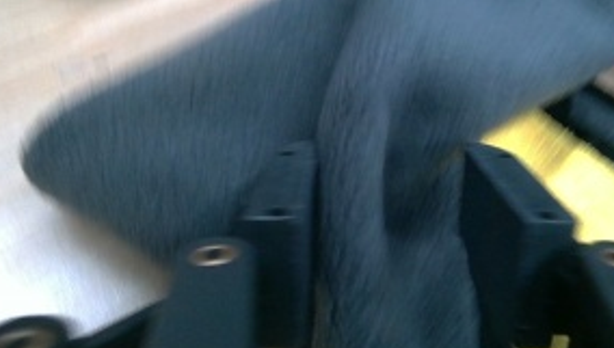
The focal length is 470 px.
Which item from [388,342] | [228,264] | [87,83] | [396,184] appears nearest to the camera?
[228,264]

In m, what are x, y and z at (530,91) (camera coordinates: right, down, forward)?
(0.065, -0.024, 0.131)

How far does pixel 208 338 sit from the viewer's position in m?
0.05

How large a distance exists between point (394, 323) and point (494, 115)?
58mm

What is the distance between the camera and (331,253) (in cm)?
9.4

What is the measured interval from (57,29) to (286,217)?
153 mm

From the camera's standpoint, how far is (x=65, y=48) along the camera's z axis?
0.18m

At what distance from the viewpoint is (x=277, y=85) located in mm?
119

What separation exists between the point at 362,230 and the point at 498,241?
0.03 meters

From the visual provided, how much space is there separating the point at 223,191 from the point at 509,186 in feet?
0.20

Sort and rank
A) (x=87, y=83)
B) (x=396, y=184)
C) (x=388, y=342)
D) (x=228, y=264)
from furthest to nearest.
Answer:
(x=87, y=83), (x=396, y=184), (x=388, y=342), (x=228, y=264)

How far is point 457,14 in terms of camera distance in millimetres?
133

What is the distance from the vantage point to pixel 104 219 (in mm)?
112

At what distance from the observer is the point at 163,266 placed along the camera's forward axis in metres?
0.12

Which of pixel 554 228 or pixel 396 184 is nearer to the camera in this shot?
pixel 554 228

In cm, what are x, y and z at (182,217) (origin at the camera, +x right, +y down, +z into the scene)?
(-2.7, 0.9, 10.5)

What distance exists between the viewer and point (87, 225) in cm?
14.1

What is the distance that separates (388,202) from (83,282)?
85 millimetres

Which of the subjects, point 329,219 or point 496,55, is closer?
point 329,219

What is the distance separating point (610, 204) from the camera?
142 mm

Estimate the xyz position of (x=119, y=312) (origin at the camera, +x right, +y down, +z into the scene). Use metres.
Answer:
(-0.049, 0.036, 0.130)
